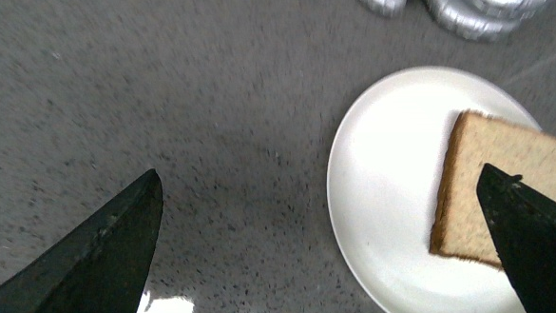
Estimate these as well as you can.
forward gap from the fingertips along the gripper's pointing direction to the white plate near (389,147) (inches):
6.1
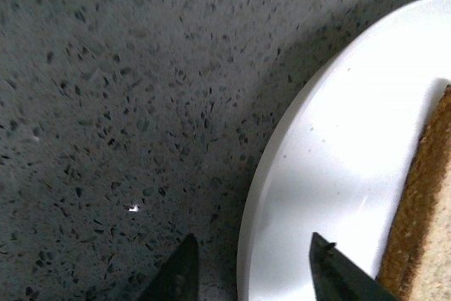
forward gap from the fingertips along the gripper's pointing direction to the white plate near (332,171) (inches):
1.2
